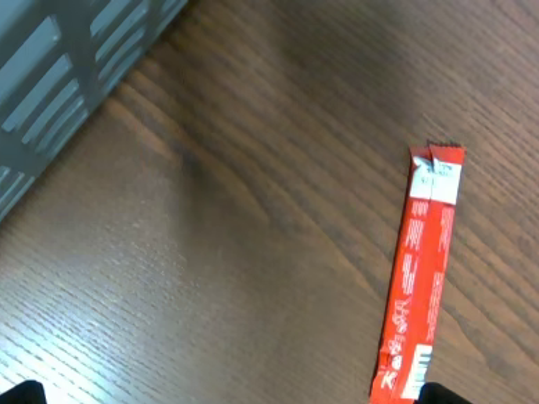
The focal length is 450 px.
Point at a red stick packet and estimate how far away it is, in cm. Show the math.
Position in the image: (437, 159)
Opposite edges: (393, 272), (442, 280)
Apparent size = sqrt((442 - 393)**2 + (280 - 272)**2) = 50 px
Physical size ~ 2.9 cm
Depth = focal length * physical size / apparent size = 450 * 2.9 / 50 = 26.1 cm
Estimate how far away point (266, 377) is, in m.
0.256
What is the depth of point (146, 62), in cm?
24.6
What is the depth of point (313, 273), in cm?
25.9
